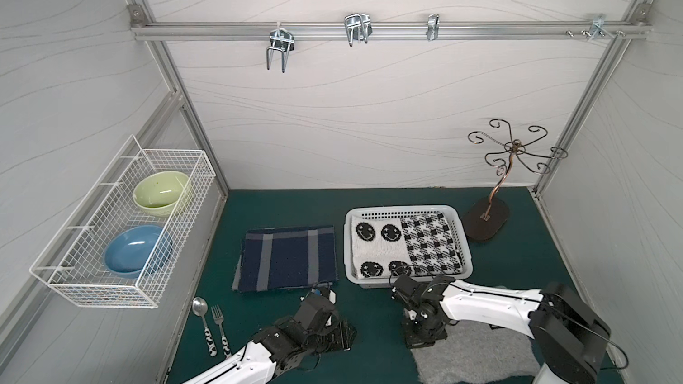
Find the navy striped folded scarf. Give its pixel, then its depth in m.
(270, 258), 1.013 m
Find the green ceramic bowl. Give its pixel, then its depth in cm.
(158, 193), 74.6 cm
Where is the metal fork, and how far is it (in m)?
(217, 315), 0.919 m
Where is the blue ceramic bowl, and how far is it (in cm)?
(133, 251), 66.9 cm
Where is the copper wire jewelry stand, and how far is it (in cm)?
(485, 219), 112.4 cm
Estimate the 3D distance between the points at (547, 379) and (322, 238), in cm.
71.1
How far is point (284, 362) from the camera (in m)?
0.59
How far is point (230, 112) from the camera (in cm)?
100.8
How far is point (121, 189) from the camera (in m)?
0.70
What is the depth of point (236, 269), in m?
1.00
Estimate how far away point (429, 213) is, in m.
1.05
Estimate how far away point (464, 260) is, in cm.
93.1
